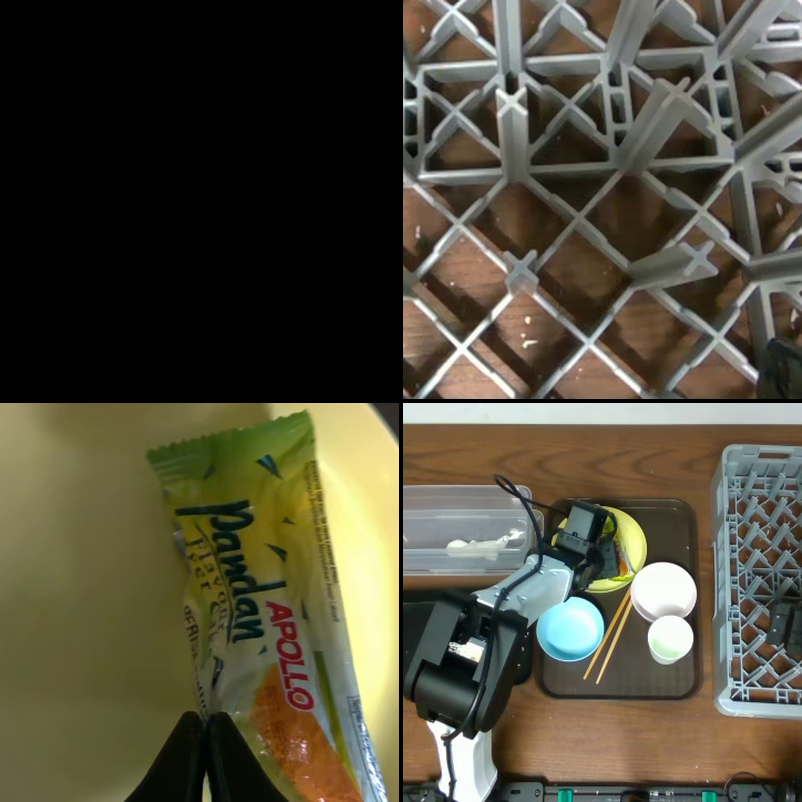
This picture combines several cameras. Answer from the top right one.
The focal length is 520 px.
how much further back is the spot at pixel (632, 363) compared to the grey rack at (515, 104)
A. 2 cm
B. 4 cm
C. 1 cm
D. 8 cm
D.

Where along the depth axis is the spot at pixel (435, 286), counting from the camera?
A. 24 cm
B. 50 cm
A.

Checking: how far is the spot at pixel (418, 96) from my camera right now?
A. 24 cm
B. 15 cm
C. 9 cm
A.

